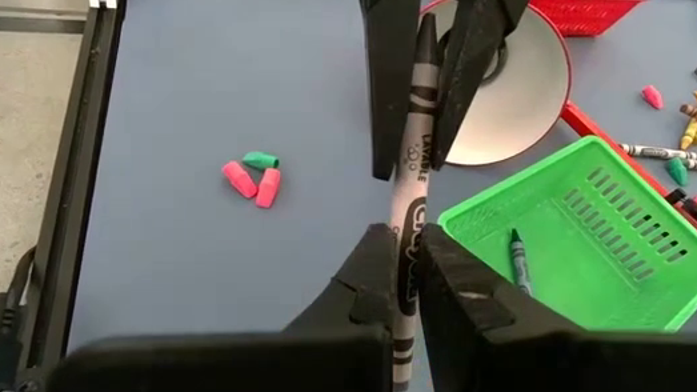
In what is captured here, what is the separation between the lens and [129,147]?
28.4 centimetres

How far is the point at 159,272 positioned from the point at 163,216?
0.117 feet

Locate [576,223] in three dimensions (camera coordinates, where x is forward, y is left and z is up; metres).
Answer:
(0.310, -0.167, -0.020)

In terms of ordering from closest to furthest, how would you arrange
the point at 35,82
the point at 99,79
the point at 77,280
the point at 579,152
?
the point at 77,280, the point at 579,152, the point at 99,79, the point at 35,82

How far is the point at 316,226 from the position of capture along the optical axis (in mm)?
276

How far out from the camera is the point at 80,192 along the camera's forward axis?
25.8cm

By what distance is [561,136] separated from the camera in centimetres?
36.2

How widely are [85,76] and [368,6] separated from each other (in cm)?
29.2

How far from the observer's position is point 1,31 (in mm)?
1388

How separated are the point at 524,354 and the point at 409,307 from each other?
0.051 meters

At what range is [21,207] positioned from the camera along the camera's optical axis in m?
1.088

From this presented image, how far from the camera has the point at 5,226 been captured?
105.4cm

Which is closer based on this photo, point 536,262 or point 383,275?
point 383,275

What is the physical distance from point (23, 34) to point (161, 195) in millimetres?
1551

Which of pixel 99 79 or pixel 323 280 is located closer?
pixel 323 280

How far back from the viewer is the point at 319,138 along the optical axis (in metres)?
0.316

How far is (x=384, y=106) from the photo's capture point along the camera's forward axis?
95 millimetres

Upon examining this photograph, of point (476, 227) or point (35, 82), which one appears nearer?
point (476, 227)

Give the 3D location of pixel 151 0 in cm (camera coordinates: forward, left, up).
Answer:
(36.6, 16.8, 16.6)

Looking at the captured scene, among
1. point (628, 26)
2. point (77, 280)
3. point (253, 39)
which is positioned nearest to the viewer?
point (77, 280)

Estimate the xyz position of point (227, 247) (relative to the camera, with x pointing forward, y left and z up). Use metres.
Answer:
(0.258, 0.071, -0.030)

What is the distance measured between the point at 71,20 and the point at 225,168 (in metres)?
1.570

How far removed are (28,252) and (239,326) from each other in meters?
0.117
